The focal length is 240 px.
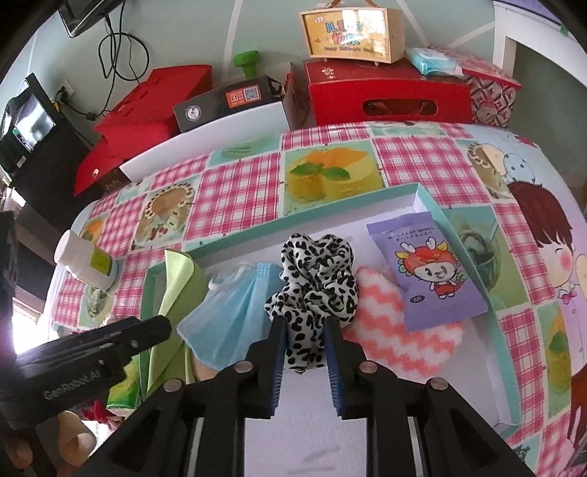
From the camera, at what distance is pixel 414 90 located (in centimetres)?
32.8

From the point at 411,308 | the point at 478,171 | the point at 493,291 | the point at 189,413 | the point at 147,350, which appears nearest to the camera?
the point at 189,413

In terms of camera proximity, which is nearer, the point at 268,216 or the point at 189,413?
the point at 189,413

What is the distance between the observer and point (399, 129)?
0.939 feet

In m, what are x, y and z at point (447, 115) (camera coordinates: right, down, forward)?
(0.296, -0.251, 0.340)

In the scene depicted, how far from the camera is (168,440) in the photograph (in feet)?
0.117

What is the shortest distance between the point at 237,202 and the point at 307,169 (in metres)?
0.092

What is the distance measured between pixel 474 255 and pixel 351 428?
18.5cm

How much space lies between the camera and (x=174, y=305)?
174 millimetres

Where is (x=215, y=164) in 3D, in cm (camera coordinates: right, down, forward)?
(-11.9, -11.5, 33.1)

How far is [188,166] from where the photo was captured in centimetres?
35.3

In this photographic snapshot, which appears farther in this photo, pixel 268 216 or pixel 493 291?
pixel 268 216

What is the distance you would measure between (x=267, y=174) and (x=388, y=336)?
23.5 centimetres

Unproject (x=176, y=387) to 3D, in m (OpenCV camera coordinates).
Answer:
(-0.038, 0.046, 0.056)

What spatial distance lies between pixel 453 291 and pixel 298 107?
17.35 inches

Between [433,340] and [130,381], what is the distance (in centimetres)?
25.3

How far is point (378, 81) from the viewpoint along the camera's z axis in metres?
0.331

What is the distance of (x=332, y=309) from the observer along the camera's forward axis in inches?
4.81

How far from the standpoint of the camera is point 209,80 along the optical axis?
49.4cm

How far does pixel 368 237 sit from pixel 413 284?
0.080 m

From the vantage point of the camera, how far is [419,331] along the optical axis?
0.407 ft

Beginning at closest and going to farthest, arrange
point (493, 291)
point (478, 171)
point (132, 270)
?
point (493, 291), point (478, 171), point (132, 270)
